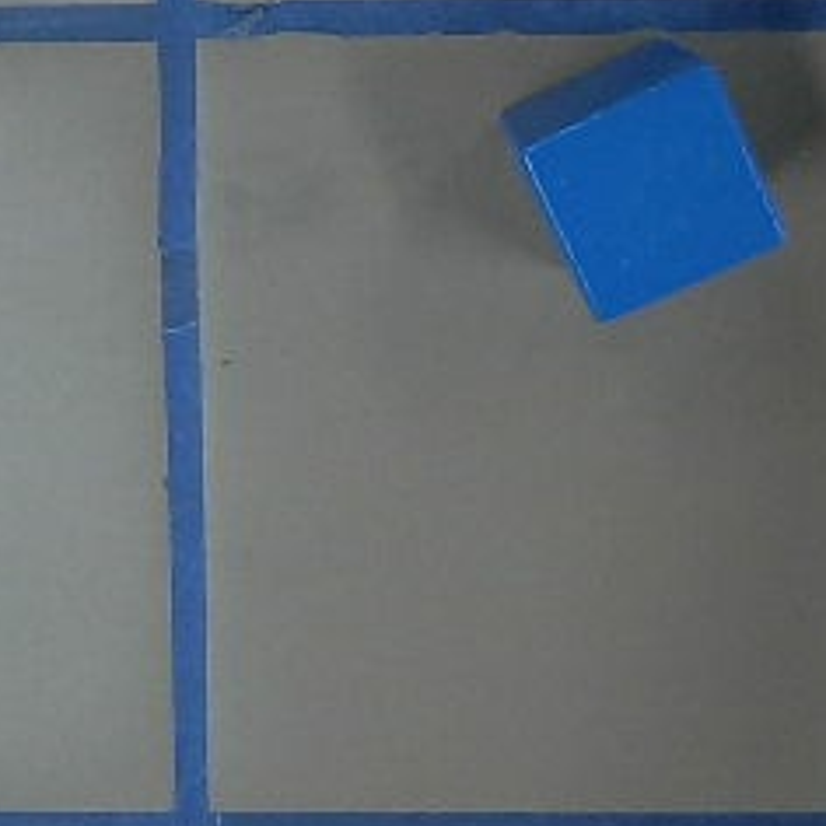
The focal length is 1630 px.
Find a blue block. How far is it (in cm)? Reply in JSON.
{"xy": [638, 159], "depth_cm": 38.5}
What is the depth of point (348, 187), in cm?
44.0
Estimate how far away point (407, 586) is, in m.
0.47
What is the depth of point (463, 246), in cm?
44.3
